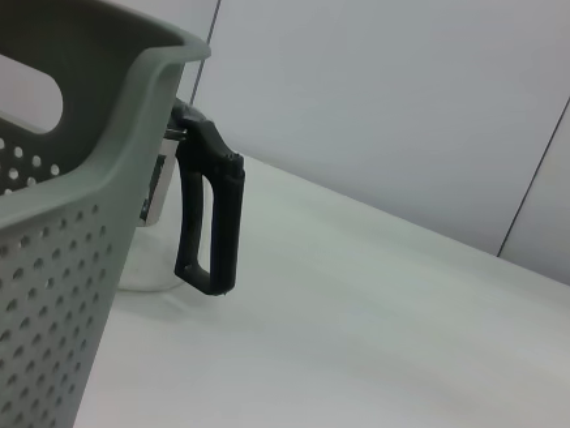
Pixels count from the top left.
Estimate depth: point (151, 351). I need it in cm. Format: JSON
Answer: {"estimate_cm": 46.0}
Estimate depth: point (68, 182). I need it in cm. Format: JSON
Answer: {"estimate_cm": 22.3}
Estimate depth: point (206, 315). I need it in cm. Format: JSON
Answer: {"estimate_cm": 52.3}
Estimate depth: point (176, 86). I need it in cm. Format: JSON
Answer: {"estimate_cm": 27.6}
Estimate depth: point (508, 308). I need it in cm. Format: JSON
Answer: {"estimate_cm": 71.8}
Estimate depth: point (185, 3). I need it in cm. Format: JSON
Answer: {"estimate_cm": 84.8}
